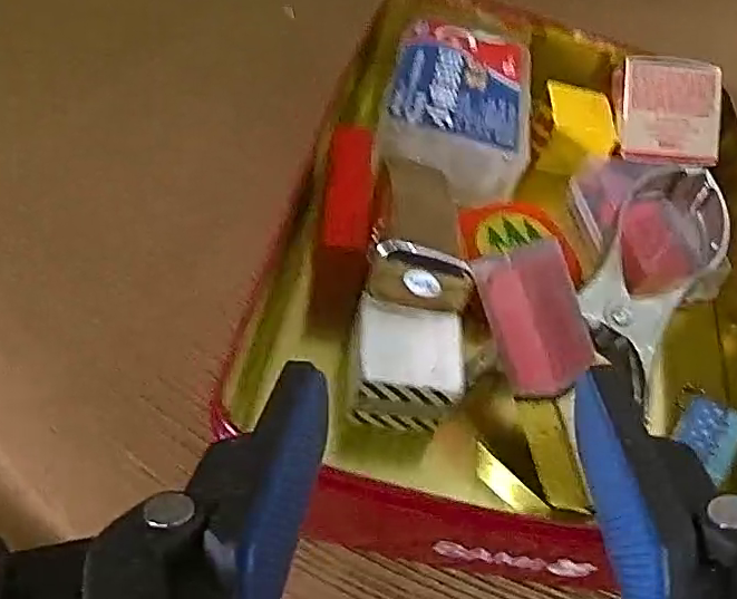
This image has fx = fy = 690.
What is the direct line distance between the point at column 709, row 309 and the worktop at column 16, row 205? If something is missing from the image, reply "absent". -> 312 mm.
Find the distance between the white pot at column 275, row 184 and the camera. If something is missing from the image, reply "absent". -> absent
